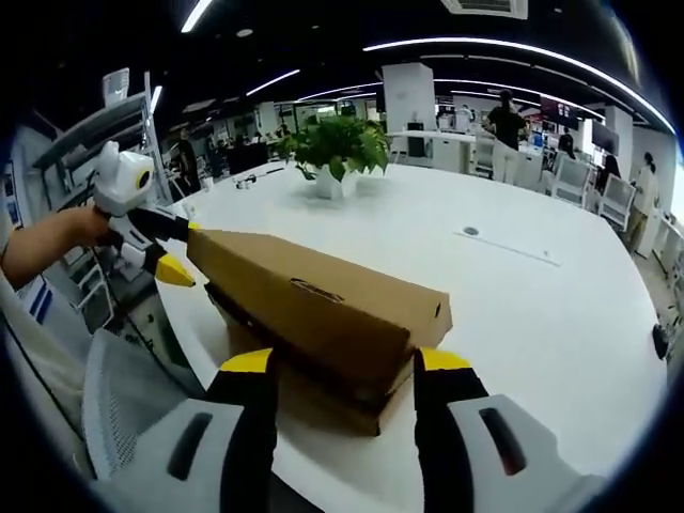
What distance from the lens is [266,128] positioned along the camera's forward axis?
556.9 centimetres

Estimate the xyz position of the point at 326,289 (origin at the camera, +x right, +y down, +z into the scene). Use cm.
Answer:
(-1.0, 2.2, 13.4)

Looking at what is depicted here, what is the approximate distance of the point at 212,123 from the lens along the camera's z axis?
4.818m

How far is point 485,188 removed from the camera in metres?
0.748

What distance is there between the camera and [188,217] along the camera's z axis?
0.821 metres

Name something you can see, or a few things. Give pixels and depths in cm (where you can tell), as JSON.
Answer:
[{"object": "brown cardboard shoe box", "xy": [321, 320], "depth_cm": 11.8}, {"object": "potted plant", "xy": [337, 150], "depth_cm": 62.3}, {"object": "big white table", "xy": [535, 298]}]

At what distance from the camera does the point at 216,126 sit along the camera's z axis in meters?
4.930

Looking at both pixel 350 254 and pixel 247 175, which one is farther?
pixel 247 175

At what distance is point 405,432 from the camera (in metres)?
0.179

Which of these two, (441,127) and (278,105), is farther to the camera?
(278,105)

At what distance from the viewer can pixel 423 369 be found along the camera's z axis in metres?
0.083

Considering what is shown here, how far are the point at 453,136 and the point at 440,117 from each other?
244.7 cm

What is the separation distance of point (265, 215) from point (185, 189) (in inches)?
196.93

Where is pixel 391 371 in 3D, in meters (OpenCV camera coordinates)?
(0.023, 0.056, 0.094)

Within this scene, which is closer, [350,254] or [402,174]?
[350,254]

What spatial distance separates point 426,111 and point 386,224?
5.491 metres

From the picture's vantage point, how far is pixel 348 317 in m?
0.110

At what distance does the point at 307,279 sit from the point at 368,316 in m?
0.054
